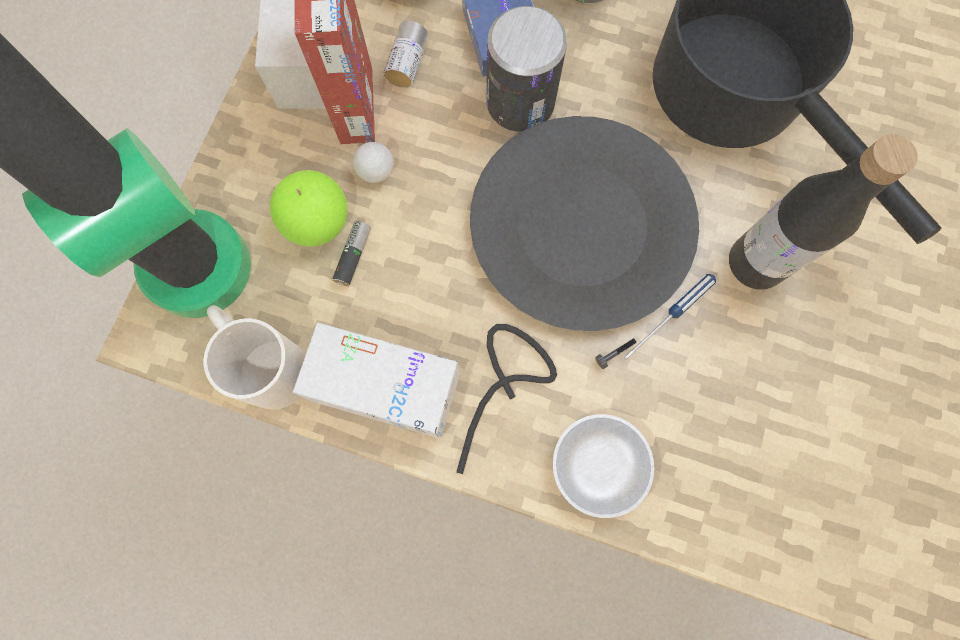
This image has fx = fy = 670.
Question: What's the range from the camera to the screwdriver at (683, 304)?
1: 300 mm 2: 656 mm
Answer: 2

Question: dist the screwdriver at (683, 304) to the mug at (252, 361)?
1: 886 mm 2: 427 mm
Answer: 2

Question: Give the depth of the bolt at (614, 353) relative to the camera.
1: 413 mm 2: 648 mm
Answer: 2

